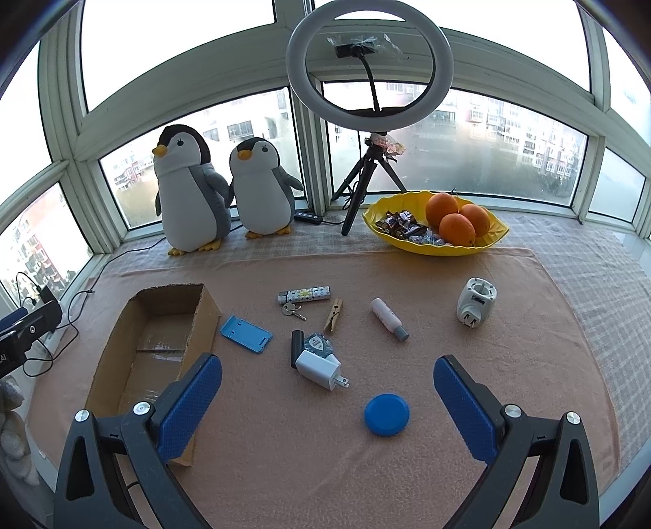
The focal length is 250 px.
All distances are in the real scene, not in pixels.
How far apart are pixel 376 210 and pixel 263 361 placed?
0.361 meters

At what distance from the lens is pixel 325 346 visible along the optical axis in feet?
1.015

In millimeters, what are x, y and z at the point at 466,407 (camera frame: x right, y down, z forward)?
(51, 46, 74)

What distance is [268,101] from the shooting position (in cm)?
43.1

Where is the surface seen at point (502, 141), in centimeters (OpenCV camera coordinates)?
(45.9, -36.7, 45.8)

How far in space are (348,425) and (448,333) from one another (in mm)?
182

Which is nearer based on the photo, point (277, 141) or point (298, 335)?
point (298, 335)

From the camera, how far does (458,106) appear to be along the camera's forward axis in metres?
0.421

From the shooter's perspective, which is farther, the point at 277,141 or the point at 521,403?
the point at 277,141

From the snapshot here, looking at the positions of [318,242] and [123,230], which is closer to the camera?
[318,242]

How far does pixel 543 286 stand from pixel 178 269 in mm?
754

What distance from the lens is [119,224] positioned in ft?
1.997

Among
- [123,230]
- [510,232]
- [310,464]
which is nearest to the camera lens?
[310,464]

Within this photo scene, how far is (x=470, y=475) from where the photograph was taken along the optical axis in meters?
0.176

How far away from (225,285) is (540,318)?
0.555m

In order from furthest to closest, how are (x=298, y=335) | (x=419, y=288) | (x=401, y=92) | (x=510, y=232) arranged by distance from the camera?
(x=510, y=232) → (x=401, y=92) → (x=419, y=288) → (x=298, y=335)

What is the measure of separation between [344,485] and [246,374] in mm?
185

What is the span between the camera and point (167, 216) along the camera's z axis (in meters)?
0.479

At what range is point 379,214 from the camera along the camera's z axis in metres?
0.497

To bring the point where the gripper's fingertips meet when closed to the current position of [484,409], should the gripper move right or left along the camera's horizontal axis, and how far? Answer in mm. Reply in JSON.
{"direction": "right", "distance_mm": 52}

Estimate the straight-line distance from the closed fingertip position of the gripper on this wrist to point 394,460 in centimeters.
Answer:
18.4

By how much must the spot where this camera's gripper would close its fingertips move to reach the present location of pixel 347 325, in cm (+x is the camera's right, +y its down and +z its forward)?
(2.8, 2.3, 21.8)

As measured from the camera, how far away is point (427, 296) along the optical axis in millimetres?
369

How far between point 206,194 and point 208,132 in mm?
166

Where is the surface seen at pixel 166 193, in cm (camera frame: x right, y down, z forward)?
(-35.1, -19.5, 44.7)

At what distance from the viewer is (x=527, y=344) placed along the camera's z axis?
27.6cm

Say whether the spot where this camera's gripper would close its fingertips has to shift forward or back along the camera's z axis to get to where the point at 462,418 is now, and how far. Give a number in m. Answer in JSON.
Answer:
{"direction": "back", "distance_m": 0.055}
